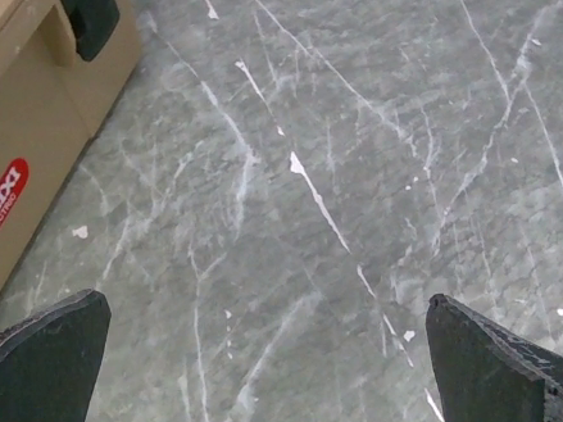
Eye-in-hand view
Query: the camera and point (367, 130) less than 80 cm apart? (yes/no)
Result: yes
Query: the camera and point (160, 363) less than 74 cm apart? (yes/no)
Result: yes
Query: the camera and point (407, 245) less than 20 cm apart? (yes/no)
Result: no
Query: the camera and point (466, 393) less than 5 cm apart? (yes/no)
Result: no
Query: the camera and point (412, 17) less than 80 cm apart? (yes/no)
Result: yes
